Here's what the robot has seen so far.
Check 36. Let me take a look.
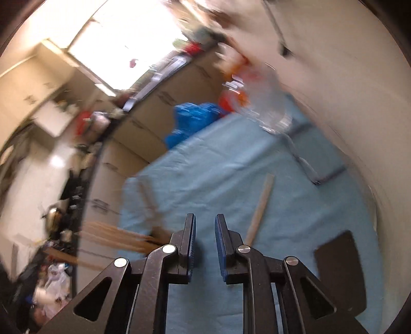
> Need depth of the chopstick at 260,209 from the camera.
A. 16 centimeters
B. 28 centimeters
B.
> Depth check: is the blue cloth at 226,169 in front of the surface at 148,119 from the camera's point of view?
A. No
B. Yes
B.
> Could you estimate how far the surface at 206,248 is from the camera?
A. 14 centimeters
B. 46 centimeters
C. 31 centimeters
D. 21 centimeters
C.
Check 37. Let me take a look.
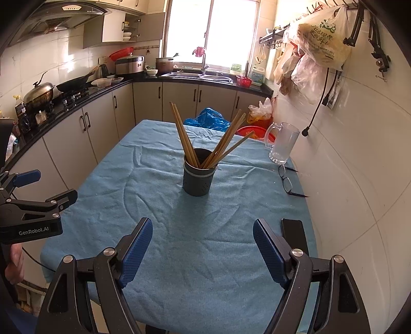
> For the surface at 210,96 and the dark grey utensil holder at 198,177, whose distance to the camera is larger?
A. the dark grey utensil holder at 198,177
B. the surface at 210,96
B.
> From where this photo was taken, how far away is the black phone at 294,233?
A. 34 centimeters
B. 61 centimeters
A.
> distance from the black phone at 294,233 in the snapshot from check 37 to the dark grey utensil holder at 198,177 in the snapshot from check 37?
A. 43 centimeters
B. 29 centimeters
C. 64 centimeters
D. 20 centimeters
B.
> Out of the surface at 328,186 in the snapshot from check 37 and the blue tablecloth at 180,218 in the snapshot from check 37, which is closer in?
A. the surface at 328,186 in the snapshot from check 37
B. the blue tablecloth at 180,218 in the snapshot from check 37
B.
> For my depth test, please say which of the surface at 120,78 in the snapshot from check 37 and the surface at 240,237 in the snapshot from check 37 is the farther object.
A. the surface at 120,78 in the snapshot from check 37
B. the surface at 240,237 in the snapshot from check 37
A.
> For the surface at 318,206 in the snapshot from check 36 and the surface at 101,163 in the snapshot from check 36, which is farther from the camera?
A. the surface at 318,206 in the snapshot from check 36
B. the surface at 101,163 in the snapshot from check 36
B.
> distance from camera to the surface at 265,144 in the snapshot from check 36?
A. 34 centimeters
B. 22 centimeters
A.
